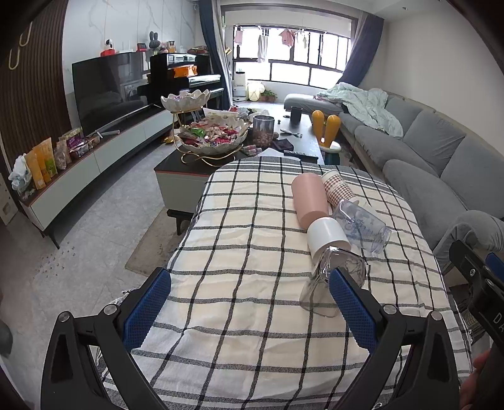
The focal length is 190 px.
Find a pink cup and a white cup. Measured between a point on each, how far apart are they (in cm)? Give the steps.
Pink cup: pixel (308, 192), depth ≈ 36.5 cm
White cup: pixel (324, 232), depth ≈ 29.1 cm
Offset across the image ≈ 7.1 cm
Depth offset = 36.5 − 29.1 = 7.4 cm
Distance = √(offset across the image² + depth offset²) = √(7.1² + 7.4²) = 10.3 cm
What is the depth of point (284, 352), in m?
0.205
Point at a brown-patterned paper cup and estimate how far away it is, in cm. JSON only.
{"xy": [336, 188], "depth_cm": 39.7}
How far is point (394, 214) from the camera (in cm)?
41.7
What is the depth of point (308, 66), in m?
3.407
